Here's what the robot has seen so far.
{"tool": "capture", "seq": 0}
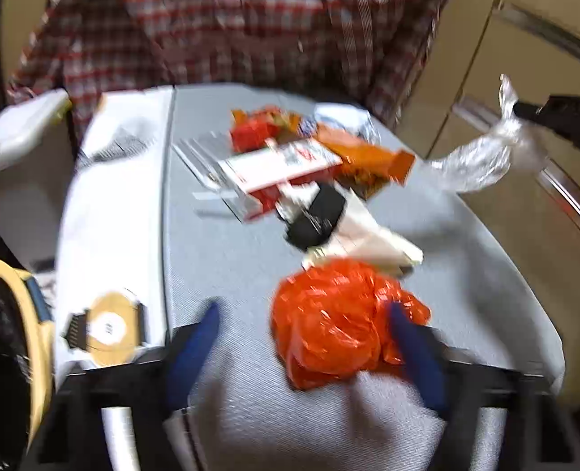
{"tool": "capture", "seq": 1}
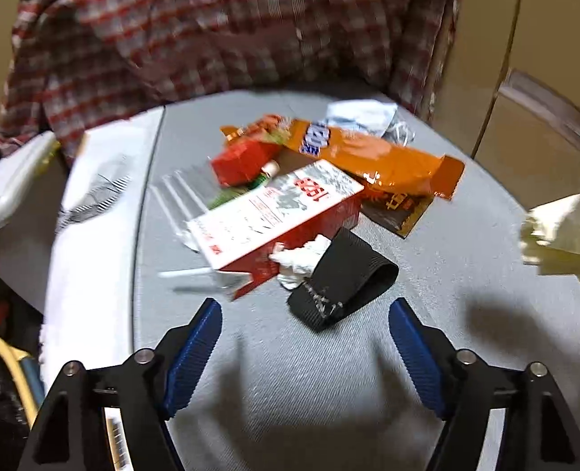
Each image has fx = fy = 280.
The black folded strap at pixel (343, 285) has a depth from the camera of 138 mm.
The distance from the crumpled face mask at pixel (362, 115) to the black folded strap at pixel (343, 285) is 235 mm.
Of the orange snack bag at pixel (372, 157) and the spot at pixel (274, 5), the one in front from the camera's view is the orange snack bag at pixel (372, 157).
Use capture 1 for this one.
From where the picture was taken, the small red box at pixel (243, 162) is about 235 mm away.
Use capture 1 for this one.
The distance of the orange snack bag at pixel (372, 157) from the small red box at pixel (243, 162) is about 116 mm.
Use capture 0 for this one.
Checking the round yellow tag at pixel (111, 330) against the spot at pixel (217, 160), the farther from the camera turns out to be the spot at pixel (217, 160).
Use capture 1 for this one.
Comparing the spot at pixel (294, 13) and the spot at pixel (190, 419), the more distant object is the spot at pixel (294, 13).
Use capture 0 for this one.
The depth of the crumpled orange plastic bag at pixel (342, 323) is 109 mm.
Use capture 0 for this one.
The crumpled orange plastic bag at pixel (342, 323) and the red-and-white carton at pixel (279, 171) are 170 mm apart.
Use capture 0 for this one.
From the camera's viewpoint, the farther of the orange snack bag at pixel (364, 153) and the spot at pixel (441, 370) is the orange snack bag at pixel (364, 153).
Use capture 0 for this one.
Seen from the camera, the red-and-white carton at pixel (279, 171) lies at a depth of 247 mm.
